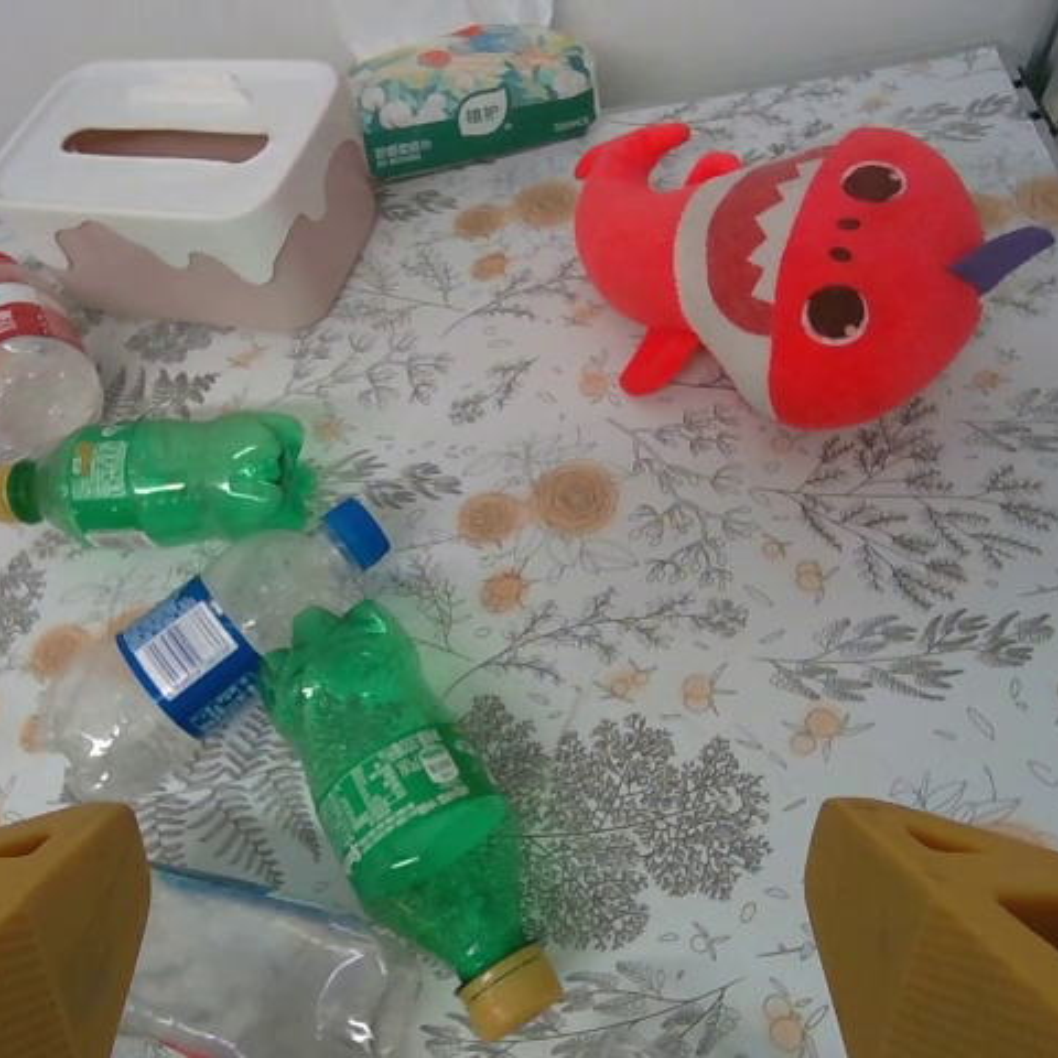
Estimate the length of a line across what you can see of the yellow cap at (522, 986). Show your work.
Physical size: about 2.9 cm
Opposite edges: (470, 1016), (553, 970)
Size in pixels = sqrt((553 - 470)^2 + (1016 - 970)^2) = 95 px
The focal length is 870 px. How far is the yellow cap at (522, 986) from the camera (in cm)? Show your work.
Depth = focal length * physical size / size in pixels = 870 * 2.9 / 95 = 26.6 cm
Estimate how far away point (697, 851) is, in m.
0.316
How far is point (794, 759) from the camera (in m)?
0.326
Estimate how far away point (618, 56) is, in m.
0.547
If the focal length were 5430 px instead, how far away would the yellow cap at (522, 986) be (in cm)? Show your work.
Depth = focal length * physical size / size in pixels = 5430 * 2.9 / 95 = 165.8 cm
